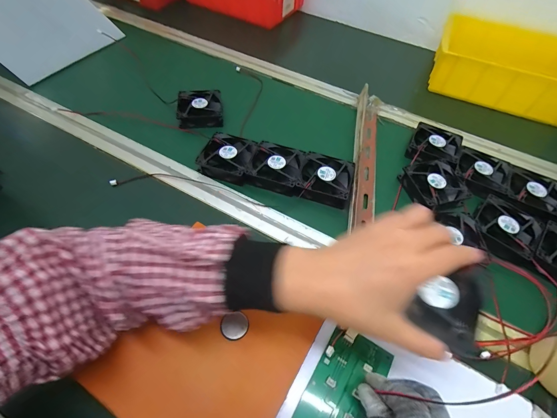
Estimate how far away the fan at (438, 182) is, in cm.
45.5
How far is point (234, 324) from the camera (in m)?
0.305
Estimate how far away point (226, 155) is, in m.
0.455
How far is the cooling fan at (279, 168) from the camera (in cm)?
46.1
